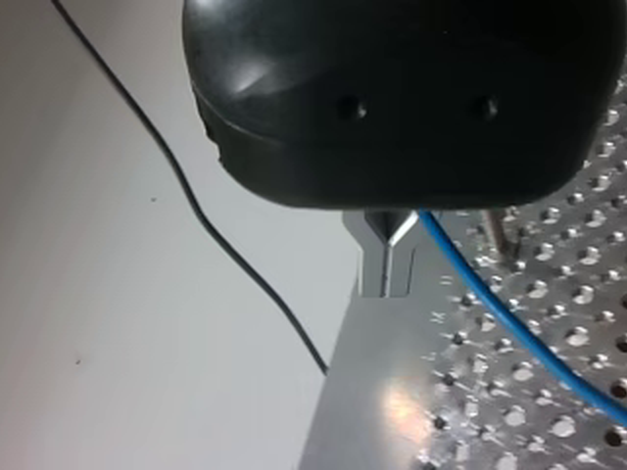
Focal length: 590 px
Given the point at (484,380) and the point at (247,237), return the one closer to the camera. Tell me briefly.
Closer: the point at (484,380)
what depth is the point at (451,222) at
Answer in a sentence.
It's 31.1 centimeters away.
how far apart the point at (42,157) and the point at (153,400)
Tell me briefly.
83.8 centimeters or so.
